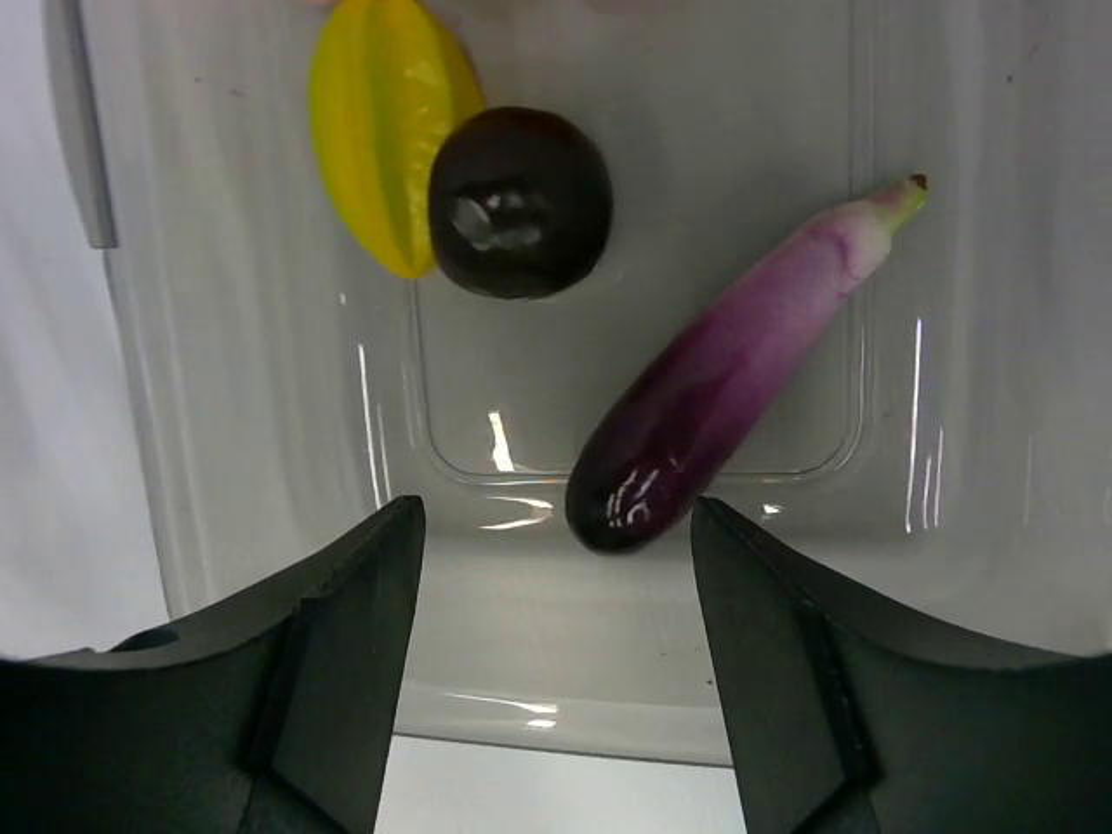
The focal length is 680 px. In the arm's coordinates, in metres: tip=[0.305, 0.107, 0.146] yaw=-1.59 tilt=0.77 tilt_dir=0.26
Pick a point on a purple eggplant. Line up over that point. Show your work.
Purple eggplant: at (673, 430)
Spot straight below the gripper: (625, 443)
Offset right in the picture ≈ 0.017 m
Offset up in the picture ≈ 0.006 m
Picture right, in the arm's axes = (cos(yaw), sin(yaw)) = (cos(-1.59), sin(-1.59)) = (-0.019, -1.000)
Picture up, in the arm's axes = (-sin(yaw), cos(yaw)) = (1.000, -0.019)
Move = offset right × picture right + offset up × picture up = 0.017 × (-0.019, -1.000) + 0.006 × (1.000, -0.019) = (0.006, -0.017) m
Goal = tip + move = (0.305, 0.107) + (0.006, -0.017) = (0.311, 0.090) m
Length of the move = √(0.006² + (-0.017)²) = 0.018 m
Lined up before the move (within 0.02 m)? 0.018 < 0.02, so yes
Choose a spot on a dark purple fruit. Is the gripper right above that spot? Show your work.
Dark purple fruit: at (518, 190)
Spot straight below the gripper: (625, 443)
Offset right in the picture ≈ -0.031 m
Offset up in the picture ≈ 0.083 m
Picture right, in the arm's axes = (cos(yaw), sin(yaw)) = (cos(-1.59), sin(-1.59)) = (-0.019, -1.000)
Picture up, in the arm's axes = (-sin(yaw), cos(yaw)) = (1.000, -0.019)
Move = offset right × picture right + offset up × picture up = -0.031 × (-0.019, -1.000) + 0.083 × (1.000, -0.019) = (0.084, 0.029) m
Goal = tip + move = (0.305, 0.107) + (0.084, 0.029) = (0.389, 0.136) m
Length of the move = √(0.084² + 0.029²) = 0.089 m
Lined up (within 0.02 m)? 0.089 ≥ 0.02, so no
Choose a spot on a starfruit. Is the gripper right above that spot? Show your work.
Starfruit: at (391, 86)
Spot straight below the gripper: (625, 443)
Offset right in the picture ≈ -0.079 m
Offset up in the picture ≈ 0.123 m
Picture right, in the arm's axes = (cos(yaw), sin(yaw)) = (cos(-1.59), sin(-1.59)) = (-0.019, -1.000)
Picture up, in the arm's axes = (-sin(yaw), cos(yaw)) = (1.000, -0.019)
Move = offset right × picture right + offset up × picture up = -0.079 × (-0.019, -1.000) + 0.123 × (1.000, -0.019) = (0.125, 0.077) m
Goal = tip + move = (0.305, 0.107) + (0.125, 0.077) = (0.430, 0.184) m
Length of the move = √(0.125² + 0.077²) = 0.147 m
Lined up (within 0.02 m)? 0.147 ≥ 0.02, so no
